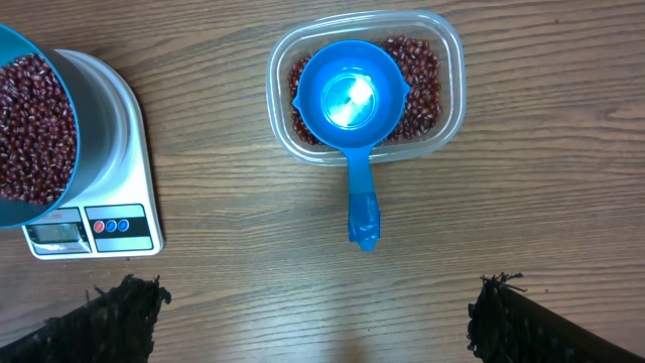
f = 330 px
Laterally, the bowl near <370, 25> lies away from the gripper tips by 3.9 centimeters to the right.
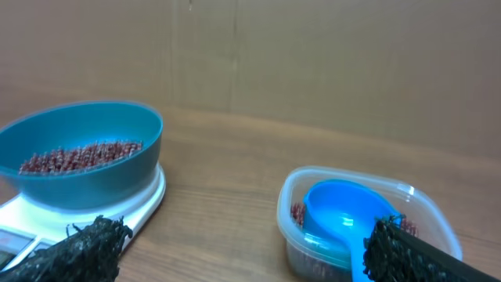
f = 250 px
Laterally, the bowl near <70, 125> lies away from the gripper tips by 23.9 centimeters to the left.
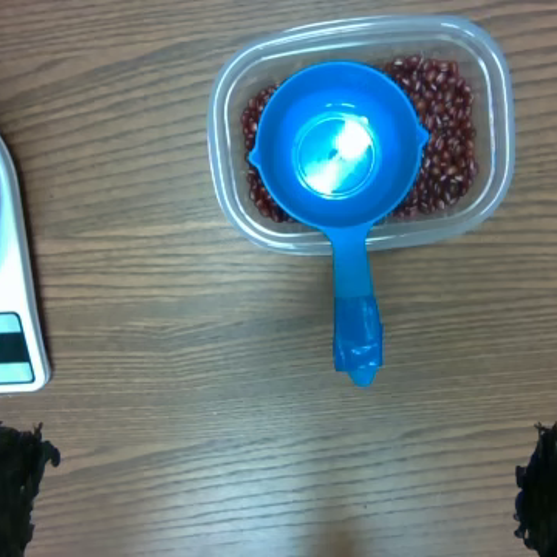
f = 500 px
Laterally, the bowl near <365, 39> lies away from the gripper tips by 3.9 centimeters to the right.
